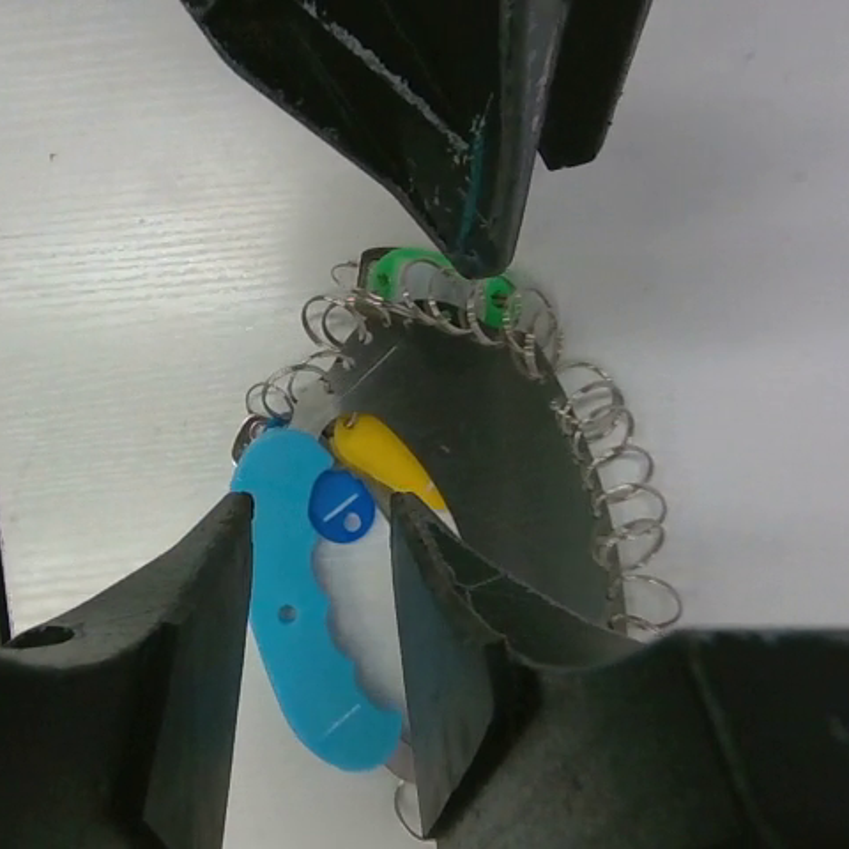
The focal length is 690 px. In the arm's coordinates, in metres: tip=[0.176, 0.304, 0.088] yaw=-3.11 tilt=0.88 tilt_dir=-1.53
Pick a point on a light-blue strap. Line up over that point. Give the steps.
Light-blue strap: at (333, 717)
Spot straight below the gripper: (324, 477)
Gap right in the picture: about 0.003 m
Gap up in the picture: about -0.077 m
Picture right, in the arm's axes = (cos(yaw), sin(yaw)) = (cos(-3.11), sin(-3.11)) = (-1.000, -0.032)
Picture up, in the arm's axes = (-sin(yaw), cos(yaw)) = (0.032, -1.000)
Move = gap right * picture right + gap up * picture up = 0.003 * (-1.000, -0.032) + (-0.077) * (0.032, -1.000) = (-0.005, 0.077) m
Target = tip + move = (0.176, 0.304) + (-0.005, 0.077) = (0.171, 0.381) m
Length of the move = sqrt((-0.005)^2 + 0.077^2) = 0.077 m
Lined up before the move (within 0.02 m)? 0.077 >= 0.02, so no
